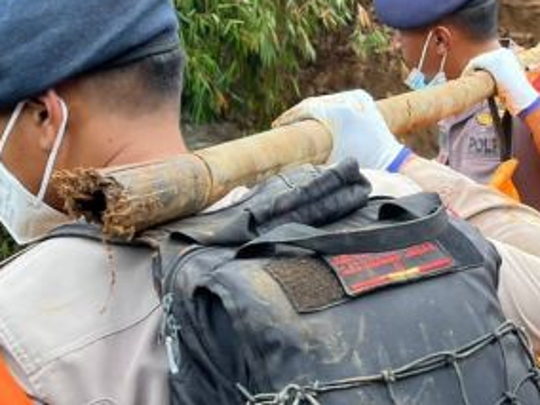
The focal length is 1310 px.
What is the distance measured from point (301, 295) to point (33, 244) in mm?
363

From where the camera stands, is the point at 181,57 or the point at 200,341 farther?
the point at 181,57

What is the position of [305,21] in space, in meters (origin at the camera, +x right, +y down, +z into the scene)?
(0.24, -1.22, 8.95)

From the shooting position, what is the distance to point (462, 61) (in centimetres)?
315

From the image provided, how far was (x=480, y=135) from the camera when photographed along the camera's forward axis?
3.22 meters

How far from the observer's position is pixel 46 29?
1593 millimetres

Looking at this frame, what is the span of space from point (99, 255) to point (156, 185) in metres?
0.10

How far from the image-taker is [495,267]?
5.31 ft

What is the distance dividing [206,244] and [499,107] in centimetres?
174

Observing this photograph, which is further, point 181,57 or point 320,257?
point 181,57

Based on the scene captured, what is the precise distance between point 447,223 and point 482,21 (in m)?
1.64

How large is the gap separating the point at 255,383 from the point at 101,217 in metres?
0.28

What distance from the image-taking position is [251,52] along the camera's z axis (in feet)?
28.4

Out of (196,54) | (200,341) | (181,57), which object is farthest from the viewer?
(196,54)

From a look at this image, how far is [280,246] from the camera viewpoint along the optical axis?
1.44 metres

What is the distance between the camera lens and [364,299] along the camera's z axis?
142cm

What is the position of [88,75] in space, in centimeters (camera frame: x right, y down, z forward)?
(-21, -15, 163)

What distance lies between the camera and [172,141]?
1.68 meters

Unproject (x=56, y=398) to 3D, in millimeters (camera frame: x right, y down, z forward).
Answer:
(-226, 210, 1459)

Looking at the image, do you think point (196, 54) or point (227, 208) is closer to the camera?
point (227, 208)

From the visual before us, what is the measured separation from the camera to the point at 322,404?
1.35m

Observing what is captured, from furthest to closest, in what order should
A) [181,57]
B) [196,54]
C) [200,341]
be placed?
[196,54] > [181,57] > [200,341]

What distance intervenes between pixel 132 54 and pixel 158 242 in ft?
0.84
